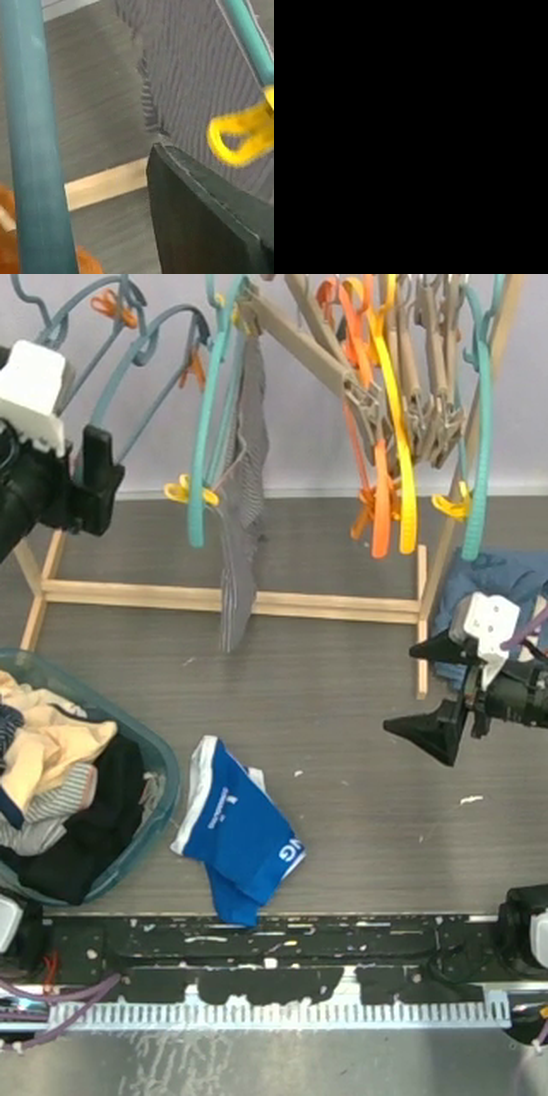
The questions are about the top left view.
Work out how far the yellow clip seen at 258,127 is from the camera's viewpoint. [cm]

22.1 centimetres.

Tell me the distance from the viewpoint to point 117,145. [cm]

65.0 centimetres.

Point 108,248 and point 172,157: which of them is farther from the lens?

Point 108,248.

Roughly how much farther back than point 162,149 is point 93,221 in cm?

46.7 centimetres.

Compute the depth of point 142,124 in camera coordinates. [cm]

66.2 centimetres.

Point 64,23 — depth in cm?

72.1 centimetres.

